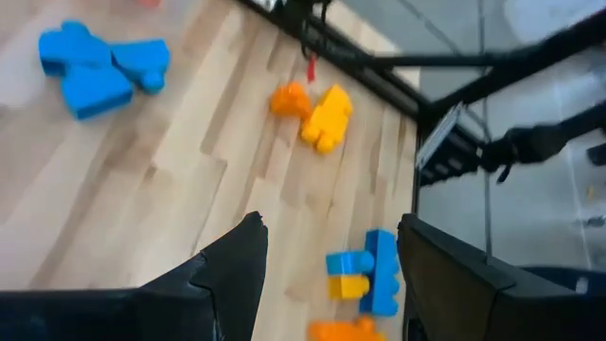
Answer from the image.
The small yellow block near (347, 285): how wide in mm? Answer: Around 32 mm.
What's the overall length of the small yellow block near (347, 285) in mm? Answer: Around 61 mm.
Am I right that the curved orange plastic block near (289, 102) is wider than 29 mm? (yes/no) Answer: Yes.
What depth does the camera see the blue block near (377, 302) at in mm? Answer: Around 453 mm.
